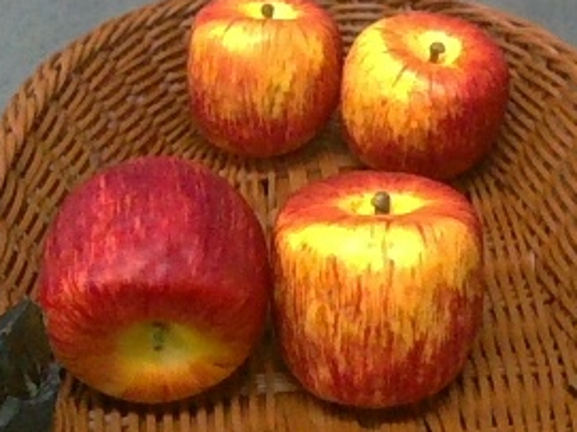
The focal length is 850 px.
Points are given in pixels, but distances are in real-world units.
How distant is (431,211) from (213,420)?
93 millimetres

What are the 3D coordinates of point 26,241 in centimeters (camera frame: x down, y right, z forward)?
(0.8, -8.8, 29.2)

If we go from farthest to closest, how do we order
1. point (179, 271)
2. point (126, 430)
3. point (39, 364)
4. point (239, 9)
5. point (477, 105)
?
point (239, 9)
point (477, 105)
point (126, 430)
point (179, 271)
point (39, 364)

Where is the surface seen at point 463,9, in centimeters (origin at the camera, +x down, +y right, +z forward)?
(-9.9, 8.4, 39.8)

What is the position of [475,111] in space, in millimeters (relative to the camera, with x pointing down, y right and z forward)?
(-42, 75, 337)

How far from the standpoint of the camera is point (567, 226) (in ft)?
1.05

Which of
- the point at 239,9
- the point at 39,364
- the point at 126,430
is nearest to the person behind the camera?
the point at 39,364

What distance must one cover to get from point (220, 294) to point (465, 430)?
3.49 inches

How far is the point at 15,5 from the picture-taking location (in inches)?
23.05

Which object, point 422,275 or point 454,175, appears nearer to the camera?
point 422,275

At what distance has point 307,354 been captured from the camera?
255mm

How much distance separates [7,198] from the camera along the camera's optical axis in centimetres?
29.0

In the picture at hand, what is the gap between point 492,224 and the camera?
356mm

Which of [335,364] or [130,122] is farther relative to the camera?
[130,122]

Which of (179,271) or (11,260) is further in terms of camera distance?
(11,260)

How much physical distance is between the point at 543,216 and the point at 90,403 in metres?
0.18

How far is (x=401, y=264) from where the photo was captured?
0.24m

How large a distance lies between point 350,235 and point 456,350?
4.8 centimetres

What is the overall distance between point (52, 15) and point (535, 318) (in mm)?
401

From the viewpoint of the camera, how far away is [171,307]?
0.24m

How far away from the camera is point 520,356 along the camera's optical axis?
0.29 meters

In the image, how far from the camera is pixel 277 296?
259 millimetres

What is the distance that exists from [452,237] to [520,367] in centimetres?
6.7
